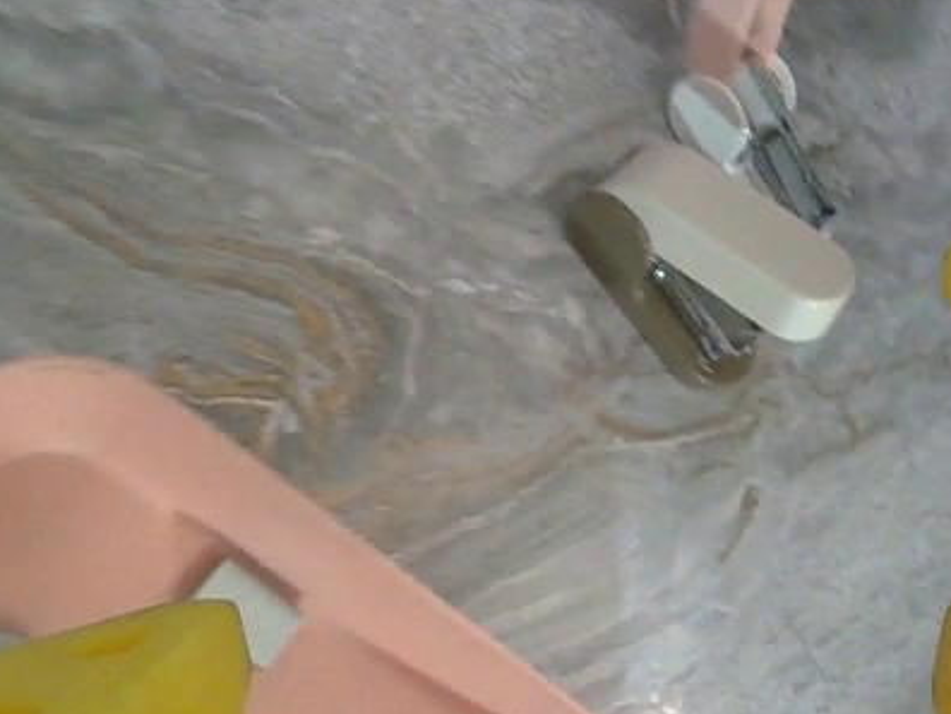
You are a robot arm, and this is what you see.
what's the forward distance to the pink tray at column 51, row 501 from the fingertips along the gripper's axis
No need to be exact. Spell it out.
Seven centimetres

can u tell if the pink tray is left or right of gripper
Left

